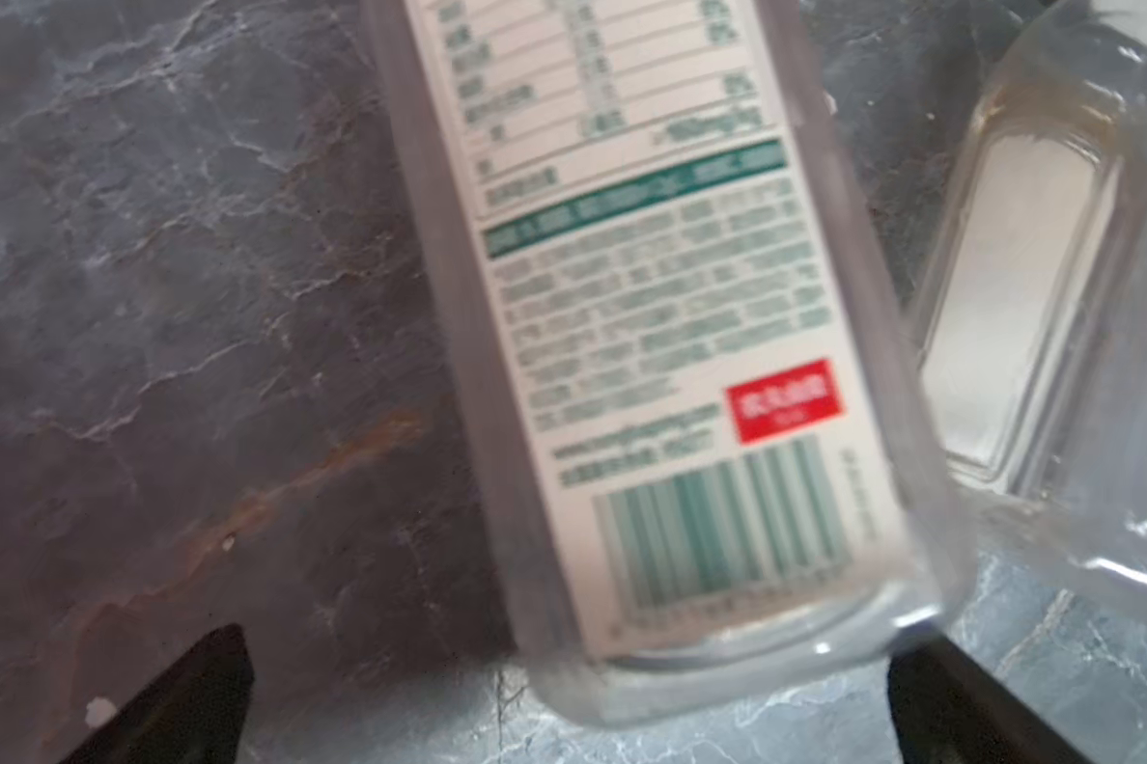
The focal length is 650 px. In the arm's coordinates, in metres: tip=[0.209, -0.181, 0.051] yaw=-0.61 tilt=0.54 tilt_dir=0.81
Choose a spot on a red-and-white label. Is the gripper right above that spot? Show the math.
Red-and-white label: pixel (791, 399)
Spot straight below the gripper: (542, 561)
Error right in the picture ≈ 0.024 m
Error up in the picture ≈ 0.037 m
Picture right, in the arm's axes = (cos(yaw), sin(yaw)) = (cos(-0.61), sin(-0.61)) = (0.820, -0.573)
Picture up, in the arm's axes = (-sin(yaw), cos(yaw)) = (0.573, 0.820)
Move = error right × picture right + error up × picture up = 0.024 × (0.820, -0.573) + 0.037 × (0.573, 0.820) = (0.041, 0.017) m
Target = tip + move = (0.209, -0.181) + (0.041, 0.017) = (0.250, -0.164) m
Length of the move = √(0.041² + 0.017²) = 0.044 m
Lined up (within 0.02 m)? 0.044 ≥ 0.02, so no
